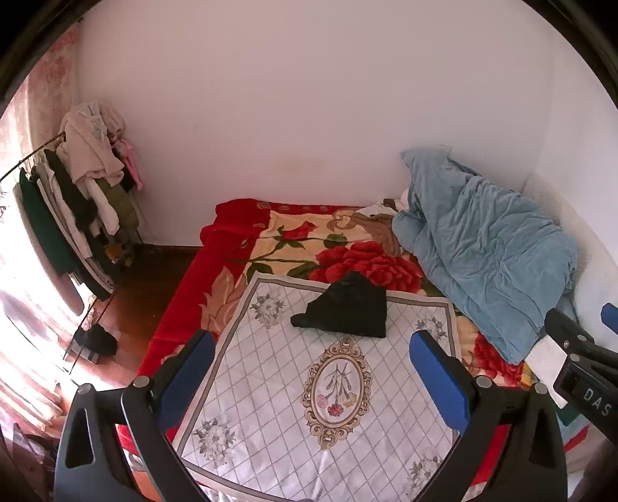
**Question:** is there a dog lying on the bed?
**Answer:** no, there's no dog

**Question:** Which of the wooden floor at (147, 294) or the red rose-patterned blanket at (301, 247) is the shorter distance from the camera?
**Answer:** The red rose-patterned blanket.

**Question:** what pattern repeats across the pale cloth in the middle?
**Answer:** a diamond lattice

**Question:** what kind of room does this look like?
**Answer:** It looks like a bedroom with a bed against a plain wall.

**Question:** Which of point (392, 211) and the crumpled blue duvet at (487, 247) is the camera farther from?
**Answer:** Point (392, 211).

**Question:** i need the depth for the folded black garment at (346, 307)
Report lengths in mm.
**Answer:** 800 millimetres.

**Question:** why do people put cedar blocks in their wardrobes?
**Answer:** The scent helps keep moths away from clothes.

